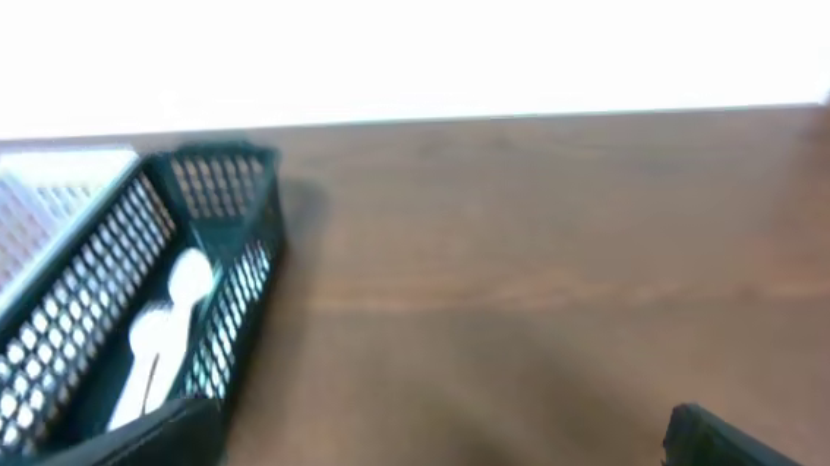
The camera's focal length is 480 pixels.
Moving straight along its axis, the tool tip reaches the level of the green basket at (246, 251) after 25 cm.
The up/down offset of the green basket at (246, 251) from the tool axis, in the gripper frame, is 7 cm down.
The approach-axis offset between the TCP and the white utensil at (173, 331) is 24 cm.
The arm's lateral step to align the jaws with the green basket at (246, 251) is 14 cm left.
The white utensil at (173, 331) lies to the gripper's left.
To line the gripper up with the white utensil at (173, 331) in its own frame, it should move 21 cm left and 13 cm down.
